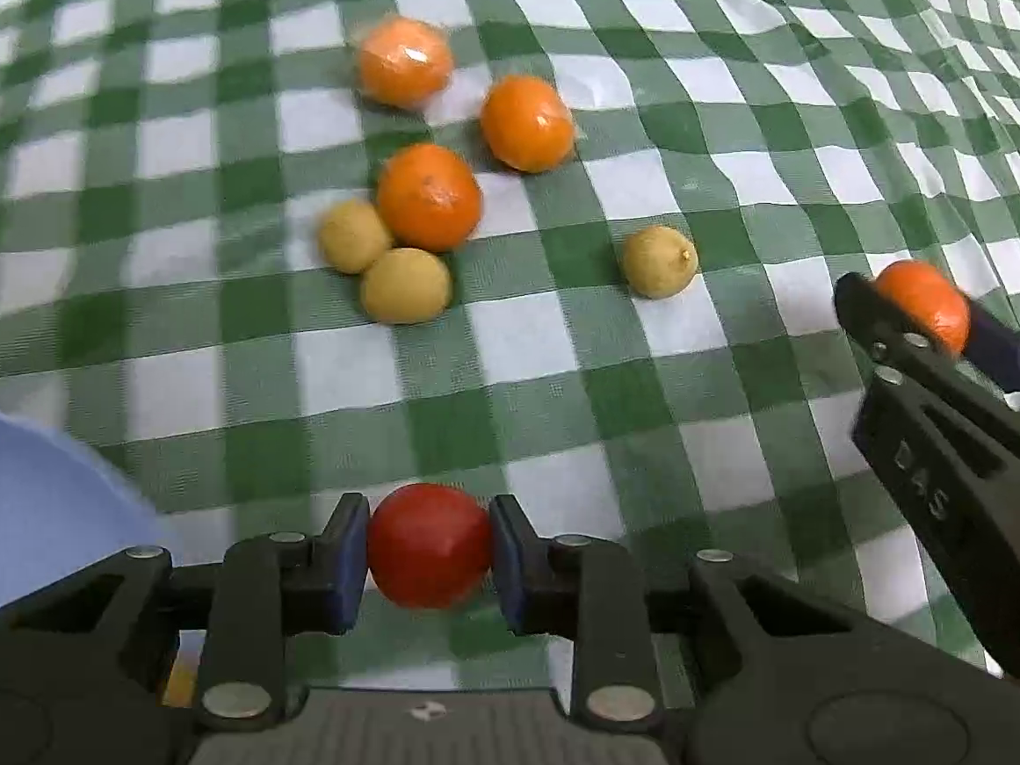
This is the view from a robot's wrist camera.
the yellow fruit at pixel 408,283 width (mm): 30
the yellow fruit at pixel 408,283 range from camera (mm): 212
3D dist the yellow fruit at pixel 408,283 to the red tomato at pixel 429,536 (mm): 101
